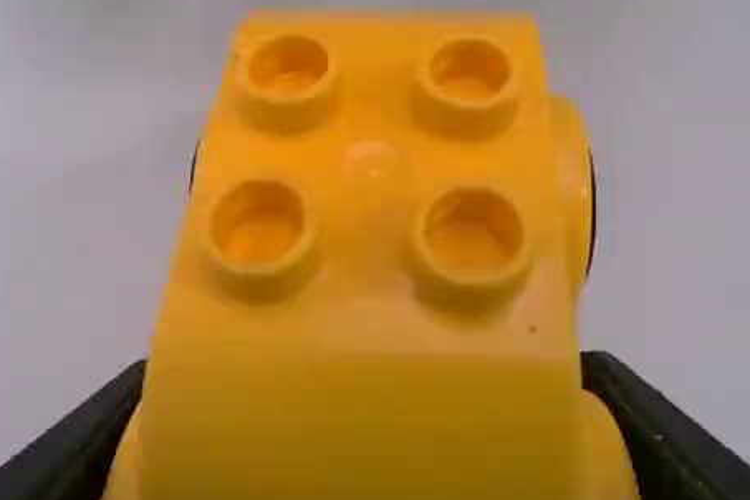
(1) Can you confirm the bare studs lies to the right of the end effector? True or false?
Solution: true
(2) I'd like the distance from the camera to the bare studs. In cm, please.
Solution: about 7.0 centimeters
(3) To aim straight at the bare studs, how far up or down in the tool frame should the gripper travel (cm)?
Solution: up 3.4 centimeters
